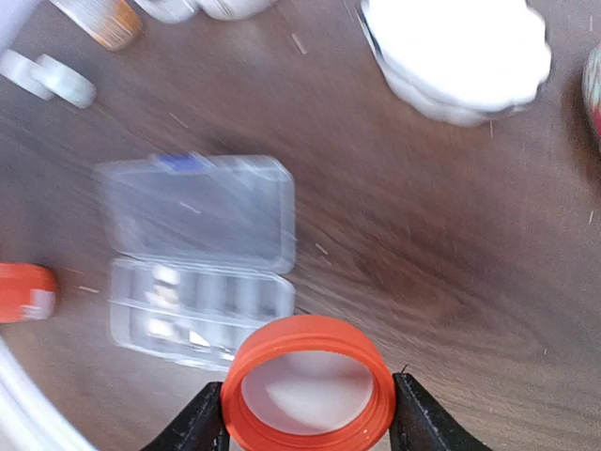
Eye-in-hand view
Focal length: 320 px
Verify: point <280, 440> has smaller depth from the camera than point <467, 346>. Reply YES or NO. YES
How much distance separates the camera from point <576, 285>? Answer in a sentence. It's about 173 mm away.
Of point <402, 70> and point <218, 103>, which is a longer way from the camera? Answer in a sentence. Point <218, 103> lies farther out.
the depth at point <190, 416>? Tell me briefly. Approximately 67 mm.
